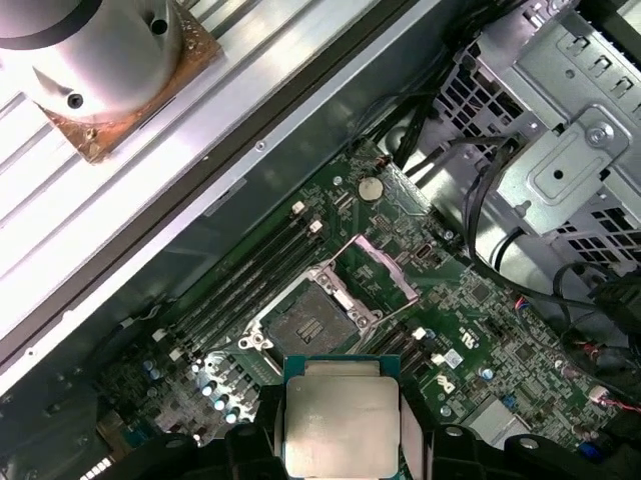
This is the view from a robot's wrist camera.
The z-distance from the camera to the open socket near (305, 324) is 0.319 meters.
Between the chip near (341, 425) and the point at (175, 291), the more distant from the lens is the point at (175, 291).
The camera sees the point at (444, 161) at a depth of 0.343 meters.
The estimated depth of the point at (614, 272) from the camera is 0.305 meters.
The depth offset of the point at (231, 37) relative to the point at (547, 460) is 0.265 meters.
From the viewpoint of this photo, the point at (455, 399) is 0.315 meters away.
The point at (121, 441) lies at roughly 0.299 meters from the camera.
